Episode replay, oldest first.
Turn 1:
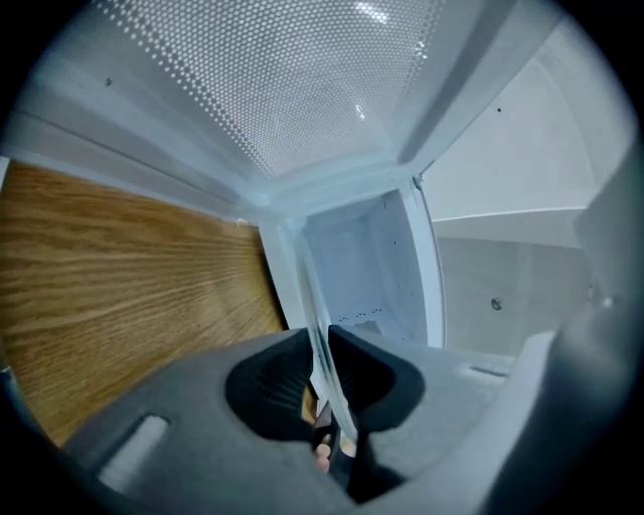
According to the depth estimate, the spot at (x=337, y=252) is 44.8 cm from the camera.
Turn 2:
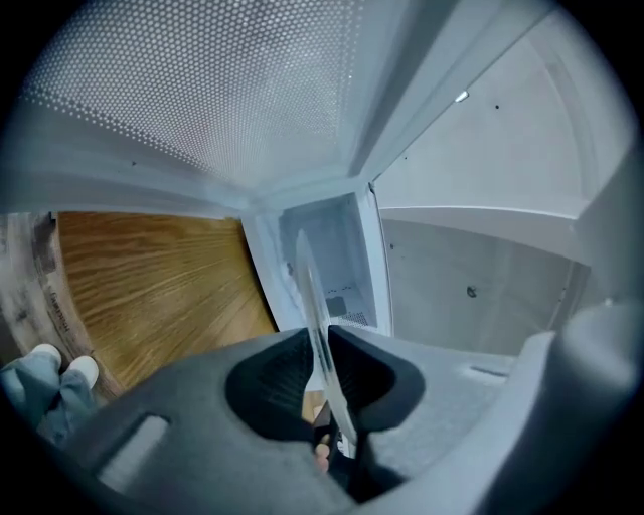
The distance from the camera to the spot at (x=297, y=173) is 15.0 cm.
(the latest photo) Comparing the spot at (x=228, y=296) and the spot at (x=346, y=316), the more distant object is the spot at (x=346, y=316).
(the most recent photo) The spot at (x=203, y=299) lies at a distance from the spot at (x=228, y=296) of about 4.9 cm.
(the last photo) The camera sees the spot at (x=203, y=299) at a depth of 15.4 cm.
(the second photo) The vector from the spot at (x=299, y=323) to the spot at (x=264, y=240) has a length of 20.4 cm.
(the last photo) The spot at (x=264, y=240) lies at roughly 26.0 cm from the camera.
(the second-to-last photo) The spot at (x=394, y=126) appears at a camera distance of 8.7 cm.
